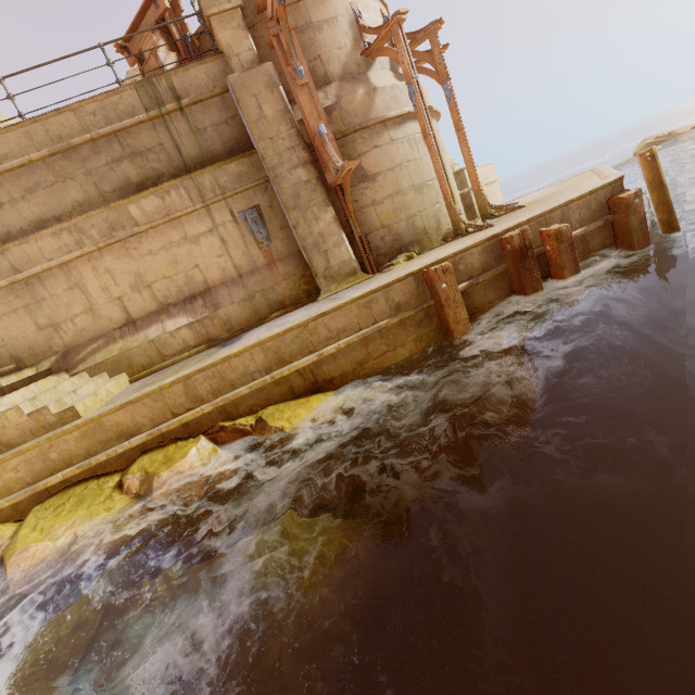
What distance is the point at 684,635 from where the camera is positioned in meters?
2.45

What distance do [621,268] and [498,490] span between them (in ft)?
20.9

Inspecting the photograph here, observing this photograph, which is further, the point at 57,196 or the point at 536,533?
the point at 57,196

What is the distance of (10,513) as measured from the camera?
6000 millimetres

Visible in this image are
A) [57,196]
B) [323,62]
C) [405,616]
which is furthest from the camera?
[323,62]

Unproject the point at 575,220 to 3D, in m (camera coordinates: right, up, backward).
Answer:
(4.74, 2.64, -7.24)

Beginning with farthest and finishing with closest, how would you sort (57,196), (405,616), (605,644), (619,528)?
(57,196)
(619,528)
(405,616)
(605,644)

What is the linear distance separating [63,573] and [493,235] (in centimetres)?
935

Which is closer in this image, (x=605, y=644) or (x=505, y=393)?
(x=605, y=644)

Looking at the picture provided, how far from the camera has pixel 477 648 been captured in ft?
9.40

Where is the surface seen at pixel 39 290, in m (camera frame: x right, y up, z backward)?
(-6.97, 1.29, -7.87)

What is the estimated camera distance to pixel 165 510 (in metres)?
5.82

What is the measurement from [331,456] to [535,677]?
4.10m

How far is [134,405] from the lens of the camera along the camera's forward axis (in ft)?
20.0

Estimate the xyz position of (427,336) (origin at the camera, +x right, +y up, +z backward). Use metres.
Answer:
(1.61, 0.23, -7.03)

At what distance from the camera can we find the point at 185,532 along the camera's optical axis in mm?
5840

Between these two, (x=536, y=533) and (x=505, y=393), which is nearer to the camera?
(x=536, y=533)

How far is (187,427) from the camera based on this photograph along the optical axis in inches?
251

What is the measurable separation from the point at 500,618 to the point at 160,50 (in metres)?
12.3

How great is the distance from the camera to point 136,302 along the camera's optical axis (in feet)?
27.3

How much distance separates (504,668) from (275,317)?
7338mm

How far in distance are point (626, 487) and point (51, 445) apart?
8.30 m

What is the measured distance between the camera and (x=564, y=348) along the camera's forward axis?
22.0 feet
